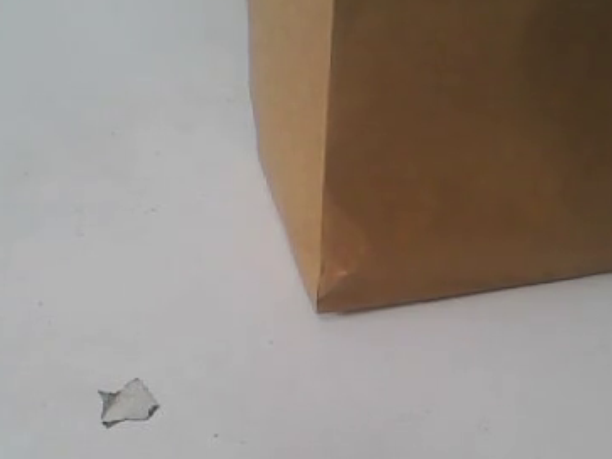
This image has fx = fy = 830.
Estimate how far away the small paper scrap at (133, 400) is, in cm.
30.2
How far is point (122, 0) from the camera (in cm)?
58.6
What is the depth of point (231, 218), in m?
0.396
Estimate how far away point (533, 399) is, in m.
0.313
